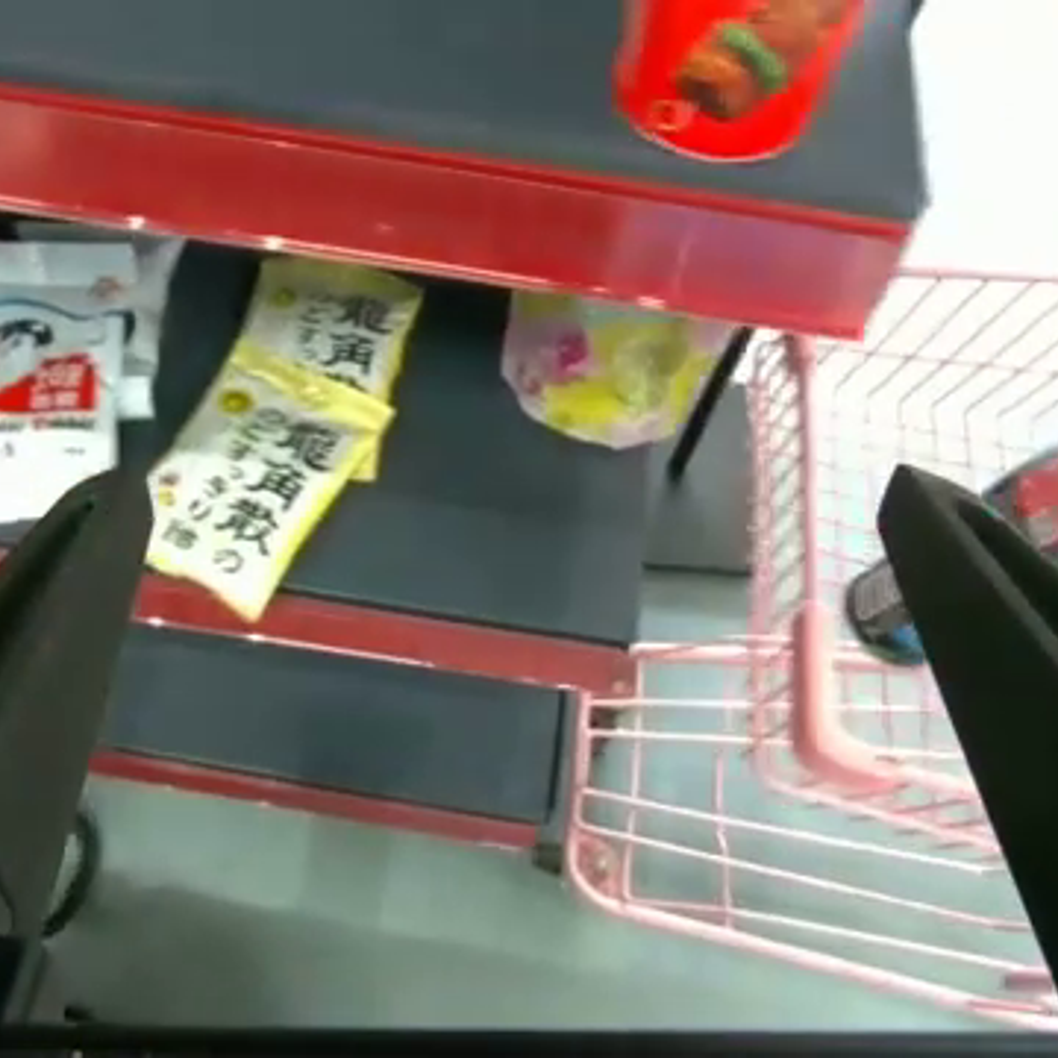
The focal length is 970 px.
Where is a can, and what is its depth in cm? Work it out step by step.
Position in the image: (724, 69)
Edges: (615, 80), (830, 80)
Span in the image = 830 − 615 = 215 px
True span ≈ 6.2 cm
Depth = focal length × true span / span in the image = 970 × 6.2 / 215 = 28.0 cm
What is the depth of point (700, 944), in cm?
107.3
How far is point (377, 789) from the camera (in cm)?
100.1
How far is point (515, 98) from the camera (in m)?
0.302
